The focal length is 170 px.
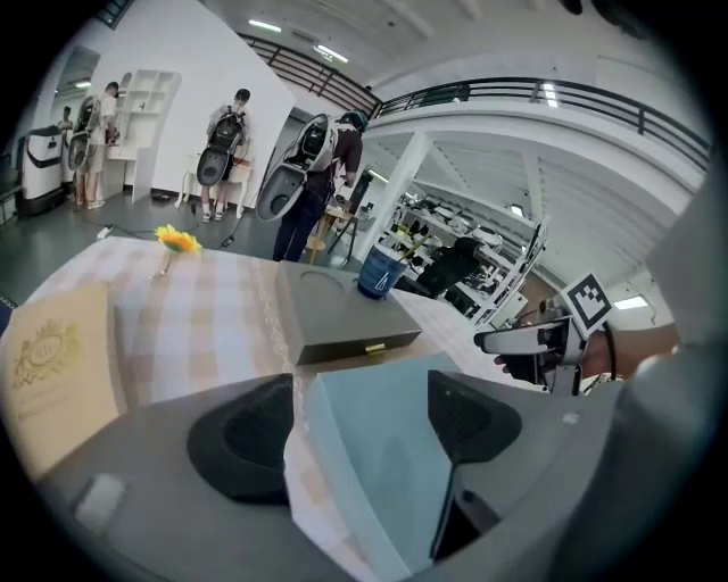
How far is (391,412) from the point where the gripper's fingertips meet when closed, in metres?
0.079

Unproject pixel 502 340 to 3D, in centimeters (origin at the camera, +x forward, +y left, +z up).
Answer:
(17.1, -16.8, -6.2)

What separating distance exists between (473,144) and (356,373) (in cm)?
331.8

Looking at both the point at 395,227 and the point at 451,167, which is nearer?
the point at 395,227

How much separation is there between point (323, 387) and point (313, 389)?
0.063ft

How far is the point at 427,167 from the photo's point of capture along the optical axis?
3745 millimetres

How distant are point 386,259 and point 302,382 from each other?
0.737 ft

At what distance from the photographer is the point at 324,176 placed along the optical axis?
110.9 cm

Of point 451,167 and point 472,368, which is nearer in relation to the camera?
point 472,368

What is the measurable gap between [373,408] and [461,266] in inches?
53.97

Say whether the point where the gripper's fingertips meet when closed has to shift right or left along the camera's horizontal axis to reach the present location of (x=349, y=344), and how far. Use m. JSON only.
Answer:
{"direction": "left", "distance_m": 0.027}

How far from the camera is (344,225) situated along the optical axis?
2506mm

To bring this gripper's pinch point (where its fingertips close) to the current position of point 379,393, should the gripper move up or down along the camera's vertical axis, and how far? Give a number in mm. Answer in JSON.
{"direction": "down", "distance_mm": 53}

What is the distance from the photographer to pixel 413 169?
2.306 metres

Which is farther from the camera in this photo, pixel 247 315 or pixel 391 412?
pixel 247 315

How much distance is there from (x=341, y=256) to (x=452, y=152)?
2.914 m

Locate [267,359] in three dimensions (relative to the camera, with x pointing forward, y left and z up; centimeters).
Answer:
(17.9, 11.4, -8.3)

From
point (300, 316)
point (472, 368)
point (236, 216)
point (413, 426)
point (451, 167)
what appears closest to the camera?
point (413, 426)

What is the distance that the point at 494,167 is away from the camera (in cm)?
212.1

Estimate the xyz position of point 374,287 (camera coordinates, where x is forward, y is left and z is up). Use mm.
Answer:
(316, -20, 5)

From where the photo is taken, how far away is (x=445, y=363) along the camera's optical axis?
0.855ft

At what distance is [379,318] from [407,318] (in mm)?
77

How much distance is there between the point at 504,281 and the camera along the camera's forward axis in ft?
4.050

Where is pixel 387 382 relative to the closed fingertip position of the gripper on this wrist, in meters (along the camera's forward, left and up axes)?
(0.066, -0.018, -0.050)

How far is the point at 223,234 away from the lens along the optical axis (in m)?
1.606

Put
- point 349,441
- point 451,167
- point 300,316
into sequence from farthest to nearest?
point 451,167
point 300,316
point 349,441

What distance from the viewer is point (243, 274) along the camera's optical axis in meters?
0.272
